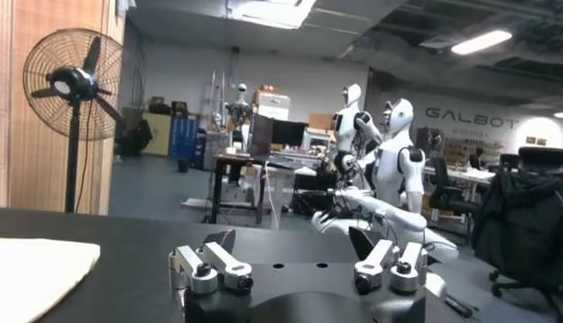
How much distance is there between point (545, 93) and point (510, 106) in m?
0.88

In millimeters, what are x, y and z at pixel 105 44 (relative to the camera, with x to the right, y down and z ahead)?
(-876, -581, 1489)

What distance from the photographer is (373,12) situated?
5.11 metres

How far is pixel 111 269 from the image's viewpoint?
1.274 feet

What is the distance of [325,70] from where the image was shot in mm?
7318

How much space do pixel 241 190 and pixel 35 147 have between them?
258.9 cm

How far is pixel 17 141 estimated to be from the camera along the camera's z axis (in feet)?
5.23

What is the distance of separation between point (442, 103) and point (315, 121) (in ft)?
9.61

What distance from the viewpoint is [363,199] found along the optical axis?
5.076ft

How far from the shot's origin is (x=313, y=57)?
23.910 feet

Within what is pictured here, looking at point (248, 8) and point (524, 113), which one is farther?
point (524, 113)

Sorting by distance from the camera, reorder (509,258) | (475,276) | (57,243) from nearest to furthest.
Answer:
(57,243), (509,258), (475,276)

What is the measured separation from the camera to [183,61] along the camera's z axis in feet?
22.51

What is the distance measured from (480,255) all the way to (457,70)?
5.94 metres

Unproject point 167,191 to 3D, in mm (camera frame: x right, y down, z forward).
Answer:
(-1566, 417, 4121)

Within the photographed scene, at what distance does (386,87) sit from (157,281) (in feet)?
25.94

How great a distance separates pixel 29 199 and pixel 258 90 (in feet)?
19.29

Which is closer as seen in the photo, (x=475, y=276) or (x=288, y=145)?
(x=475, y=276)

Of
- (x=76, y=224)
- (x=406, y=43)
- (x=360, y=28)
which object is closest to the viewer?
(x=76, y=224)

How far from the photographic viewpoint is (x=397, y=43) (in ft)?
22.43

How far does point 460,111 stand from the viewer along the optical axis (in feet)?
22.95

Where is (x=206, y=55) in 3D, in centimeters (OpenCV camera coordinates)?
(-171.1, -242.1, 691.3)

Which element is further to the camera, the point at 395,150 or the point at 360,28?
the point at 360,28
